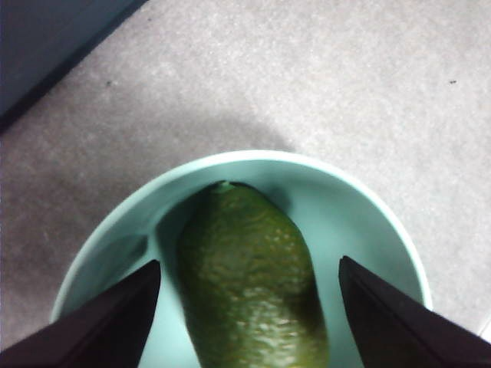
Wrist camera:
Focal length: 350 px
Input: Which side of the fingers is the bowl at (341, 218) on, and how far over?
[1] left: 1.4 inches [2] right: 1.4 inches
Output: [2] right: 1.4 inches
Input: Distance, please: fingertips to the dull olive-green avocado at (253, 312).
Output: 0.8 inches.
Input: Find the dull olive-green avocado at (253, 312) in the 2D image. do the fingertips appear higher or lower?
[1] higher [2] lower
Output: [1] higher
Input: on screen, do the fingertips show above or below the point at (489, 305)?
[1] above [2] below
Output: [1] above
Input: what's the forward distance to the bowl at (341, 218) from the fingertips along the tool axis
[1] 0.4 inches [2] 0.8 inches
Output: [2] 0.8 inches
